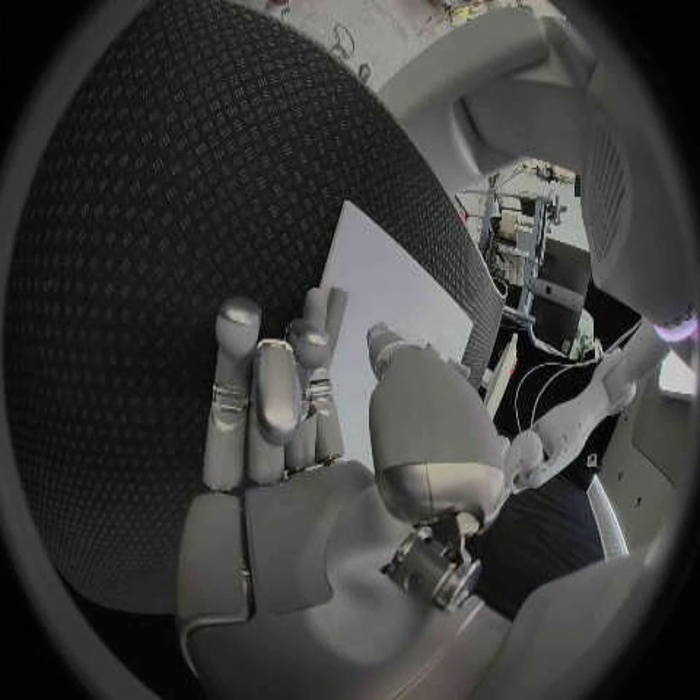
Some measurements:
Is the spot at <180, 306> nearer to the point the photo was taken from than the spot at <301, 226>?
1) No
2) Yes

2) Yes

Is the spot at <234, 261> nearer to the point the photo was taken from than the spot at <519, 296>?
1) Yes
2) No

1) Yes

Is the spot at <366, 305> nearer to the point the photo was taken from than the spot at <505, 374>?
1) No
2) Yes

2) Yes

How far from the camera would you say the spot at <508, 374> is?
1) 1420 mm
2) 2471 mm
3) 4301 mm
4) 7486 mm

1) 1420 mm

